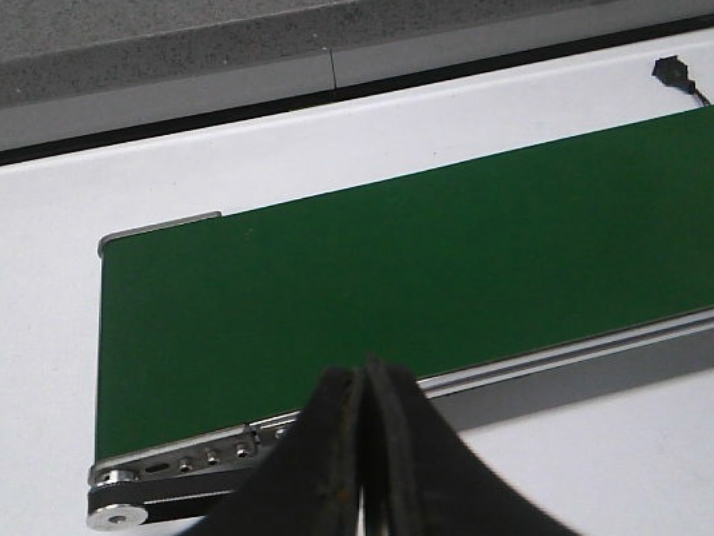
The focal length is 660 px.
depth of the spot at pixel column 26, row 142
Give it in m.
The depth is 0.577 meters.

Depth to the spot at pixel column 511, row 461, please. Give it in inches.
Somewhere near 15.0 inches.

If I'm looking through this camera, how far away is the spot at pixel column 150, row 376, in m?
Approximately 0.354 meters.

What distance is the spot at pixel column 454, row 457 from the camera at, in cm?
It's roughly 8.0 centimeters from the lens.

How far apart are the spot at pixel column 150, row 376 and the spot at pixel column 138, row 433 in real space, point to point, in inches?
Close to 1.3 inches.

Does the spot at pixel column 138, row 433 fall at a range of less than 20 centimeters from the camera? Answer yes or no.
No.

